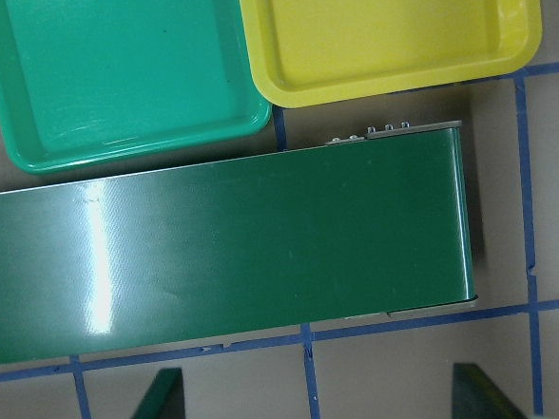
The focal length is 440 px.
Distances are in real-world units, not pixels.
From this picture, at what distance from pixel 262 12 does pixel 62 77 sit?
20.1 cm

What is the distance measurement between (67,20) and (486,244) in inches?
18.27

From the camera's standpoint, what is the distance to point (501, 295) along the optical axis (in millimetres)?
453

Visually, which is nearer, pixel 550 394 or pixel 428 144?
pixel 428 144

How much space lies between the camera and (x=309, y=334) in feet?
1.50

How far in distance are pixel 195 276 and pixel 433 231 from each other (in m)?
0.21

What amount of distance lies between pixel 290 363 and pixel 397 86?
295mm

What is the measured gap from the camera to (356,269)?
37.9cm

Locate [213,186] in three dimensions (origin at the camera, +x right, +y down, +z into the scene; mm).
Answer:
(-56, -19, 373)

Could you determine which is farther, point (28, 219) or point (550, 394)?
point (550, 394)

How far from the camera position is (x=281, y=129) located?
434mm

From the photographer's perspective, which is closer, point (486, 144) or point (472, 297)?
point (472, 297)

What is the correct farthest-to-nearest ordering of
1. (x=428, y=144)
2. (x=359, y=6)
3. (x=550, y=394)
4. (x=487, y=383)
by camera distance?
(x=550, y=394)
(x=359, y=6)
(x=428, y=144)
(x=487, y=383)

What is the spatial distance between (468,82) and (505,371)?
30.2cm

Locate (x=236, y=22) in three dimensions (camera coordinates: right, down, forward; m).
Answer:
(-0.041, -0.177, 0.420)

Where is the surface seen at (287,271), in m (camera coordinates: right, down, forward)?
(0.007, 0.053, 0.380)

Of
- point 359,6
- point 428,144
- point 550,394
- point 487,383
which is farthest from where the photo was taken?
point 550,394

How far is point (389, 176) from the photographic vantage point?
371mm

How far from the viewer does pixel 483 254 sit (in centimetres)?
44.8

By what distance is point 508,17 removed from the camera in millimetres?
407

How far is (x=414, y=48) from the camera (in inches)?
16.64

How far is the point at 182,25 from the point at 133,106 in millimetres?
90

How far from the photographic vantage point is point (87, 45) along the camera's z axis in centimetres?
42.4
